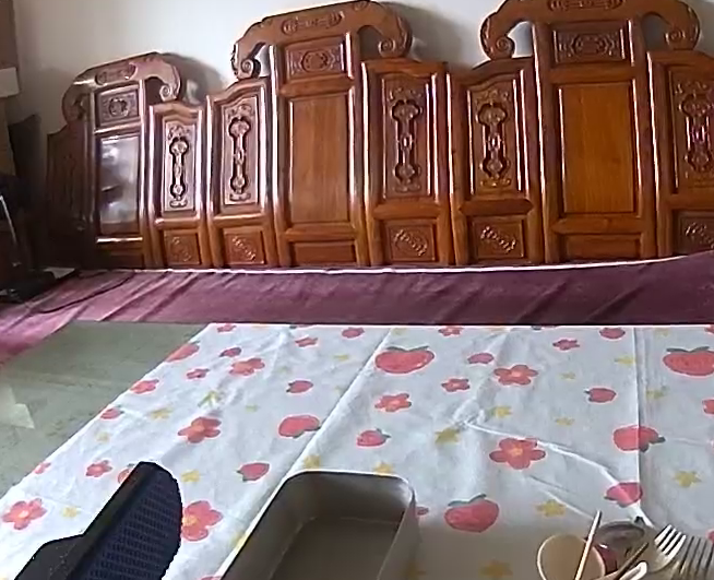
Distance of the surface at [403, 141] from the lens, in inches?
The camera is 64.8 in from the surface at [403, 141].
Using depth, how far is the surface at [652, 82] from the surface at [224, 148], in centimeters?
Roughly 115.1 cm in a straight line.
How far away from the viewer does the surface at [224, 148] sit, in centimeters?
185.5 cm from the camera.
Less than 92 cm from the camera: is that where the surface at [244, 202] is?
no
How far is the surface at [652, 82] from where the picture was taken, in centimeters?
The depth is 138.2 cm.
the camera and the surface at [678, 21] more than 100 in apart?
no
